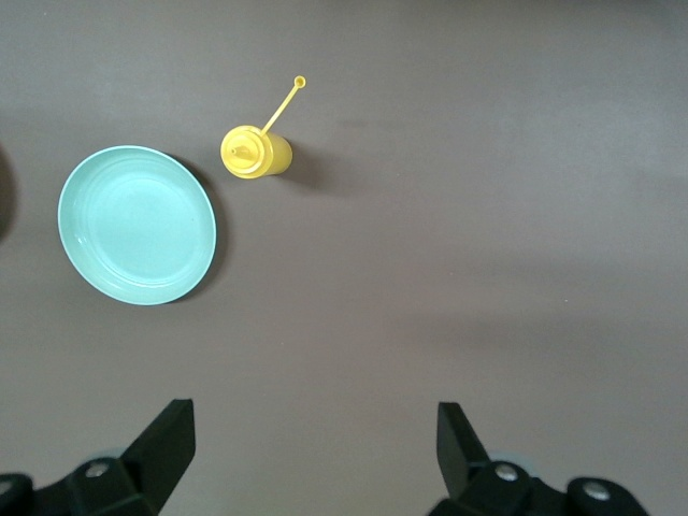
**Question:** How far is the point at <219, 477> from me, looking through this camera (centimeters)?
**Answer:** 61.0 cm.

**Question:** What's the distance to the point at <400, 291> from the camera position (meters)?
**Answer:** 0.538 m.

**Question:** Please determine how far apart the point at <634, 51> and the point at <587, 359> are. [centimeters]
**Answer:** 37.9 cm.

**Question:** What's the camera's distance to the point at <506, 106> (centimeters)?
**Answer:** 48.7 cm.

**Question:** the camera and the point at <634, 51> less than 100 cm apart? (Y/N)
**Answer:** Y.

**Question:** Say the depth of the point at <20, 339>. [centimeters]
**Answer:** 57.5 cm.

